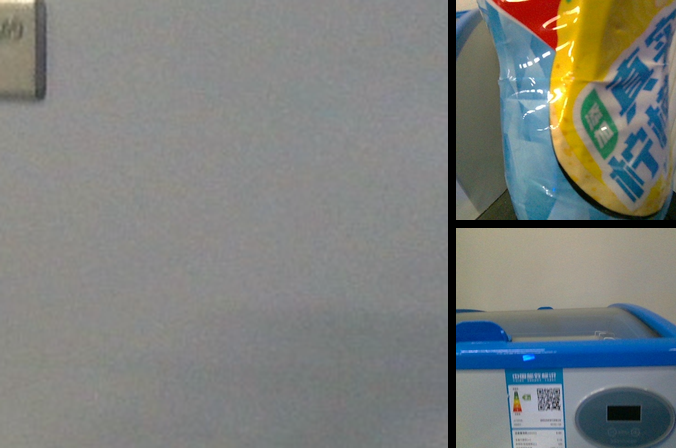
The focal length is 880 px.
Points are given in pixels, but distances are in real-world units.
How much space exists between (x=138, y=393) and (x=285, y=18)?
0.359ft

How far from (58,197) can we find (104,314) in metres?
0.036

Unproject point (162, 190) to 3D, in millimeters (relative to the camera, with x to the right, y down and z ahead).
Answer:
(-16, -8, 219)

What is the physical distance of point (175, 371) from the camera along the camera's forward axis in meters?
0.244

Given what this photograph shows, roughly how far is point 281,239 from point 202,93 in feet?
0.143

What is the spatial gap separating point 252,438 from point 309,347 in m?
0.034

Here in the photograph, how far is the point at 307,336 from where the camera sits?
0.790ft

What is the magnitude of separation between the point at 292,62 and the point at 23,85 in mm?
62

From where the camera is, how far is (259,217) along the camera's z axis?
8.84 inches

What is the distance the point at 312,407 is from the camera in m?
0.251

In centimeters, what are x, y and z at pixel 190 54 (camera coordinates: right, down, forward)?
(-0.8, -3.8, 20.4)

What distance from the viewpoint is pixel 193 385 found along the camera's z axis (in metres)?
0.246

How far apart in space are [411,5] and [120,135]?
7.0 cm

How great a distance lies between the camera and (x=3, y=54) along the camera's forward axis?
19.9cm

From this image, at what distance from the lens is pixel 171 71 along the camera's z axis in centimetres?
20.6

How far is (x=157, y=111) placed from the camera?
210mm

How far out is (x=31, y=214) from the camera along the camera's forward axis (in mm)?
220

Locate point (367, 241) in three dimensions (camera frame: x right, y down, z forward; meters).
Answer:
(0.035, 0.005, 0.230)
